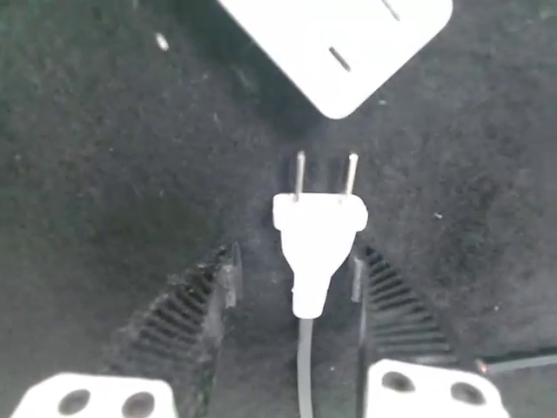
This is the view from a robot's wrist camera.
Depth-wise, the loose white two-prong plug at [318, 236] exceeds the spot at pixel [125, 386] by 31 mm.
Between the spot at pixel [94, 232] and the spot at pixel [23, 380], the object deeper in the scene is the spot at pixel [23, 380].
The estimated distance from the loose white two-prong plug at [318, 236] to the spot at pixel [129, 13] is 69 mm.
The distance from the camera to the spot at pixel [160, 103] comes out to 95 mm.
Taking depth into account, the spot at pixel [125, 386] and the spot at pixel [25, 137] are 66 mm apart.
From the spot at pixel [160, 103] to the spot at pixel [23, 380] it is 111 mm.
